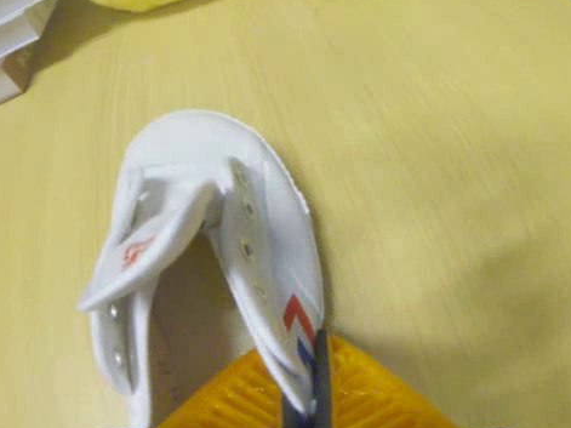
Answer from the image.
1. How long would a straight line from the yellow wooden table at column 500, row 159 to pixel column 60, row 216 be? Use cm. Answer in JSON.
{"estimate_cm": 26.8}
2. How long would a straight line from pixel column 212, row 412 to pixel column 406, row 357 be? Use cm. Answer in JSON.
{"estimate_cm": 9.7}
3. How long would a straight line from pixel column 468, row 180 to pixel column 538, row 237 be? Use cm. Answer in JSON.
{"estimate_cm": 5.3}
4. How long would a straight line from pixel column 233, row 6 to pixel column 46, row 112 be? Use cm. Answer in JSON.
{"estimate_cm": 19.8}
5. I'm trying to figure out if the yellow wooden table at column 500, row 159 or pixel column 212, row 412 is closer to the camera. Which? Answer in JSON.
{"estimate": "pixel column 212, row 412"}
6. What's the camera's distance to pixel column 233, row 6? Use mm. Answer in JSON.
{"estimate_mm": 316}
